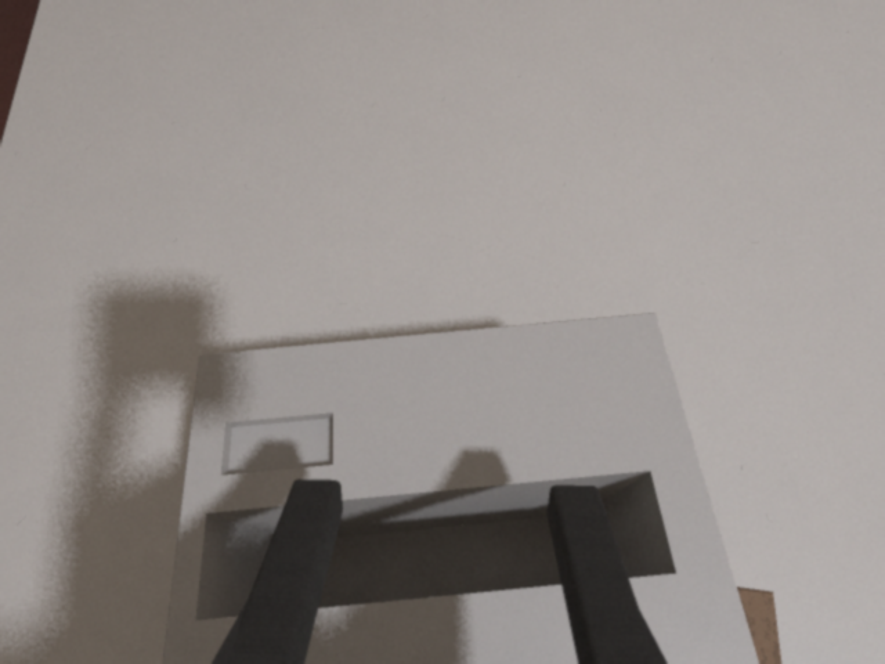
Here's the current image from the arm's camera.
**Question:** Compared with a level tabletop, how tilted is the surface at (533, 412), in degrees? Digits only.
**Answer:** 0

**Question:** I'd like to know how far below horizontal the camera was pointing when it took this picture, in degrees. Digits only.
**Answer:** 64

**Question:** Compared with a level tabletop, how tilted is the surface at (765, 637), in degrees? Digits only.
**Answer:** 0

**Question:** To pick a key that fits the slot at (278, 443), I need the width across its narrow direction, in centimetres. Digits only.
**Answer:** 1.4

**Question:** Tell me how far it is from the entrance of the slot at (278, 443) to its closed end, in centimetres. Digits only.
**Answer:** 0.4

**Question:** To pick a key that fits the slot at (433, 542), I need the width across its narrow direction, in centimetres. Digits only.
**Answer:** 2.3

